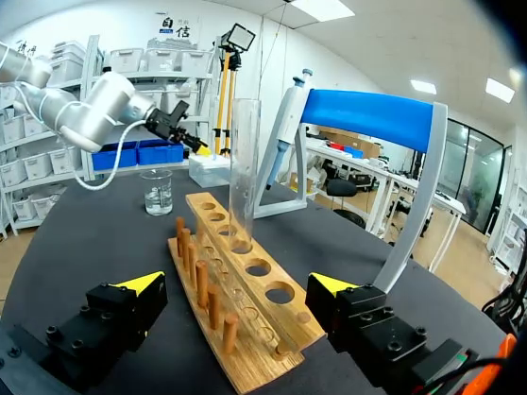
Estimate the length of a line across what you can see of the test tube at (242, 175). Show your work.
Real size: about 2.1 cm
Endpoints: (230, 175), (256, 176)
Apparent size = sqrt((256 - 230)^2 + (176 - 175)^2) = 26 px
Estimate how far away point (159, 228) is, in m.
0.350
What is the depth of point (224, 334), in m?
0.132
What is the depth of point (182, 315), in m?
0.193
